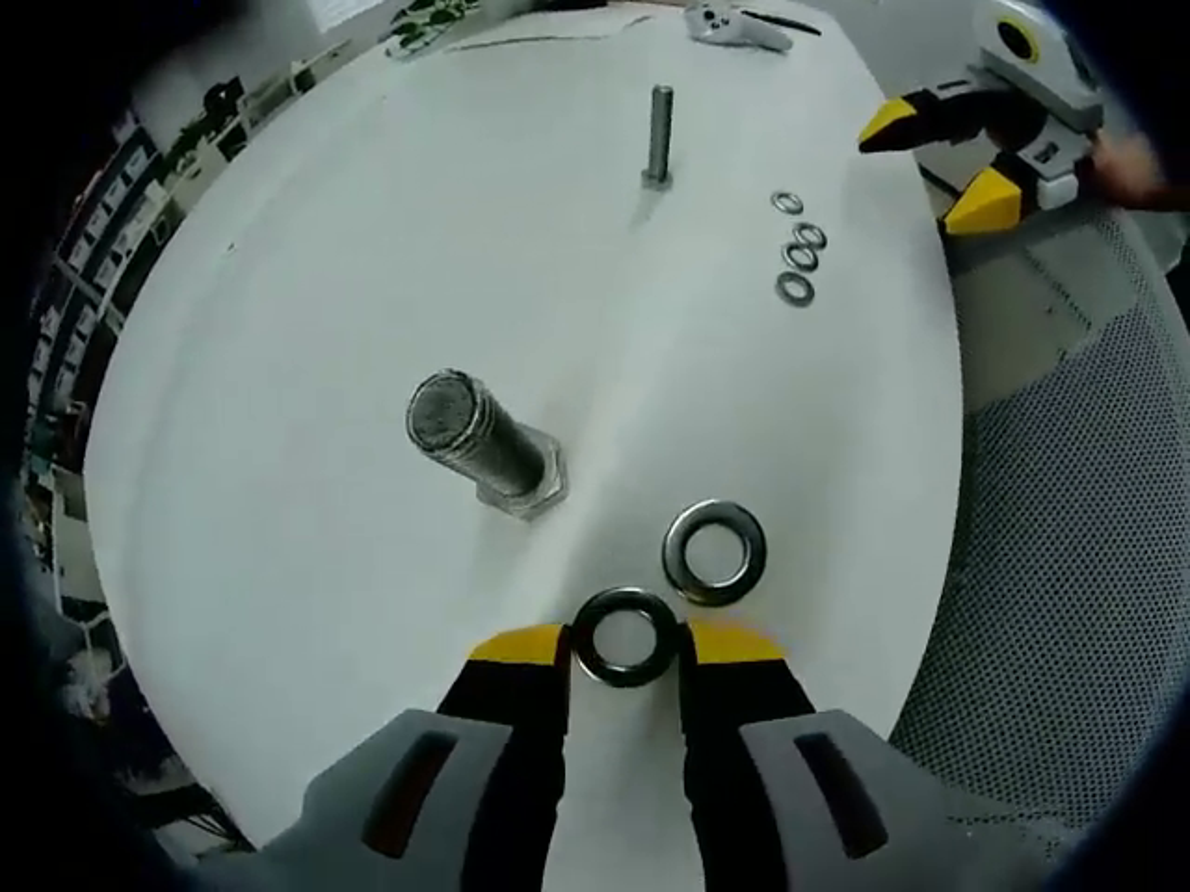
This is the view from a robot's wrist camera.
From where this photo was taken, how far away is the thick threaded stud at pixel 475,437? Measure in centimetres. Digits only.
7.5
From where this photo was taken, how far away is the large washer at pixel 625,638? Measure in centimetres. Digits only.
12.4
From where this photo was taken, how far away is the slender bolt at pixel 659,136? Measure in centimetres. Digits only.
14.4
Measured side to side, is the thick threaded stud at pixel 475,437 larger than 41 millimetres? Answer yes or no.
No
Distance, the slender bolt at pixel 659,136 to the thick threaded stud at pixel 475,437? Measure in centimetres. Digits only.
17.1
